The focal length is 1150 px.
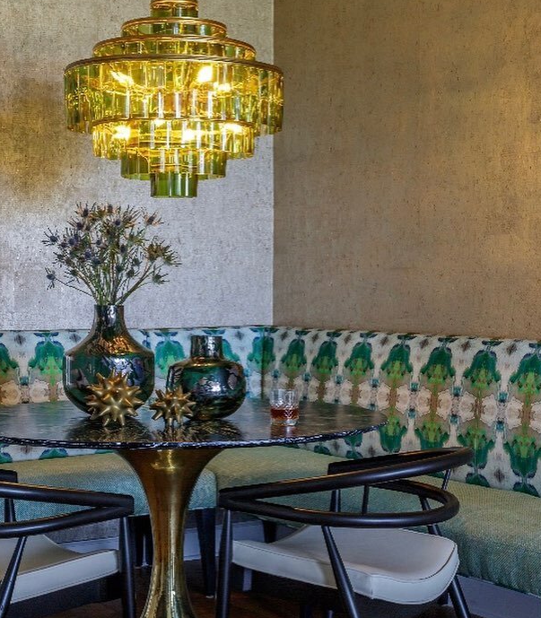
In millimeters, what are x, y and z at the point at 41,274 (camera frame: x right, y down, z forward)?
(-958, -146, 4763)

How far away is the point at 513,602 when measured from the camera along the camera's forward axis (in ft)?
13.1

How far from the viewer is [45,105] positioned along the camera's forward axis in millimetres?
4777

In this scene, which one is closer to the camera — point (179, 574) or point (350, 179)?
point (179, 574)

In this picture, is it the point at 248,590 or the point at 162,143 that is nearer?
the point at 162,143

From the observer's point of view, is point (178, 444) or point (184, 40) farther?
point (184, 40)

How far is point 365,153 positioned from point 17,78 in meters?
1.49

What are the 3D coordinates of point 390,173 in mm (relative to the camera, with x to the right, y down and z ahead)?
(492, -556, 4701)

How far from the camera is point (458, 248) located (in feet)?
14.4

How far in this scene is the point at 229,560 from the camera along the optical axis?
9.41ft

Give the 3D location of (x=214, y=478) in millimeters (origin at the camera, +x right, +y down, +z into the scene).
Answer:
(-208, 630, 4279)

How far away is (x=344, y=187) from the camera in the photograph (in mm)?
4946

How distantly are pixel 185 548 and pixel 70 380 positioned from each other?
6.36 ft

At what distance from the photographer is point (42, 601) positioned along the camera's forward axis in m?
2.66

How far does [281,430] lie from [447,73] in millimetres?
2044

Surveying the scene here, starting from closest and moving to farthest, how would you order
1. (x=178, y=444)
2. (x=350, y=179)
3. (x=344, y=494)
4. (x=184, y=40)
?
(x=178, y=444)
(x=184, y=40)
(x=344, y=494)
(x=350, y=179)

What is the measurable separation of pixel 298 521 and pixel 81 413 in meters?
0.89

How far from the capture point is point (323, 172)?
16.6ft

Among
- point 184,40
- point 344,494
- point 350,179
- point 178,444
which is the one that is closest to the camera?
point 178,444

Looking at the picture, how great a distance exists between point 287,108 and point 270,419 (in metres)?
2.48

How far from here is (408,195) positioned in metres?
4.62

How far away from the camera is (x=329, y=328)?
5.00 meters

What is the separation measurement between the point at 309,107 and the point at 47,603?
119 inches
